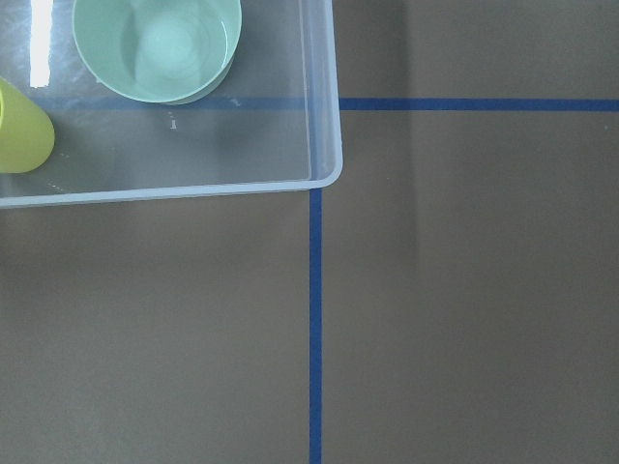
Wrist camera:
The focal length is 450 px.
the cup at (19, 125)–the bowl at (160, 44) distance: 5 inches
the bowl at (160, 44) distance from viewpoint: 14 inches
depth margin the spot at (309, 379) over the spot at (327, 20): 4 inches
depth to the cup at (19, 125): 12 inches
camera depth of the spot at (168, 93): 14 inches
measured depth of the spot at (564, 73): 15 inches
est. distance the spot at (194, 166) to the spot at (564, 73): 12 inches
